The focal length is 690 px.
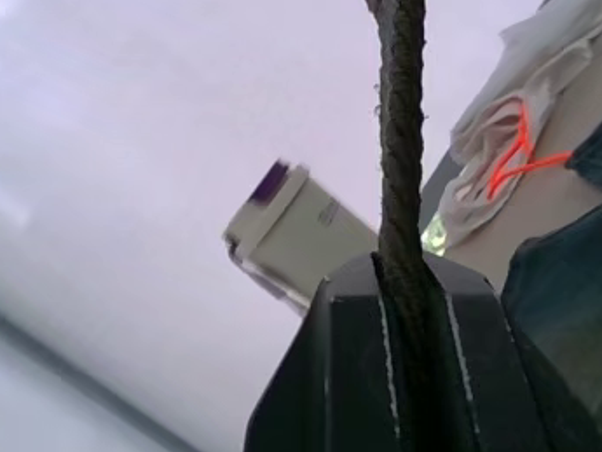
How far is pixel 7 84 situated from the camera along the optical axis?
84.3cm

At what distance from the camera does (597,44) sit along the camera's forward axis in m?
0.657

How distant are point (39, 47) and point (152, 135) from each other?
0.175m

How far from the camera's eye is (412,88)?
0.239 ft

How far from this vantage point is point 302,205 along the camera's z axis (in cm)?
50.5

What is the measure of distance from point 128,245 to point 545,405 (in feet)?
2.598

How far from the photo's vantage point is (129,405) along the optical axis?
77.8 cm

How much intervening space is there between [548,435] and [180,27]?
2.895ft

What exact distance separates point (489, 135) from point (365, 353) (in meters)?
0.640

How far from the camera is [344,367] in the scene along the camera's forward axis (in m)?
0.065

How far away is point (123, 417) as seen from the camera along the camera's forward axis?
30.09 inches

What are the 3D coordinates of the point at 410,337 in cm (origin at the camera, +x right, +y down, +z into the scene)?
(1.2, 1.2, 7.4)

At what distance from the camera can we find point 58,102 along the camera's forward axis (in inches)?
33.32

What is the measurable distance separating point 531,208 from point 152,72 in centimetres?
52.6

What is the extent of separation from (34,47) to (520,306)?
0.686 meters

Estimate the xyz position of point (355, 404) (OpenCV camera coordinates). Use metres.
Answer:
(0.005, 0.016, 0.062)

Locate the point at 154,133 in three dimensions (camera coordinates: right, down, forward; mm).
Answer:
(-178, -112, 851)

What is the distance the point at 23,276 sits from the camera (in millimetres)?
803
